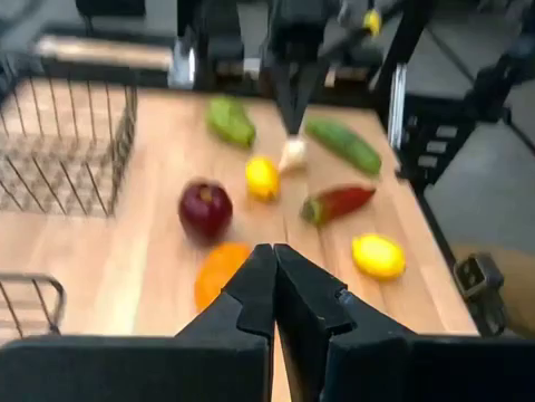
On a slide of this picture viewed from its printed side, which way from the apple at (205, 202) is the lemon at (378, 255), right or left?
right
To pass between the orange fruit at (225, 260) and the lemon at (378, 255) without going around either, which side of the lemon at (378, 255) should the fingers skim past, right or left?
left
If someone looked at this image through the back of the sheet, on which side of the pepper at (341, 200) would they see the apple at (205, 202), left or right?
right
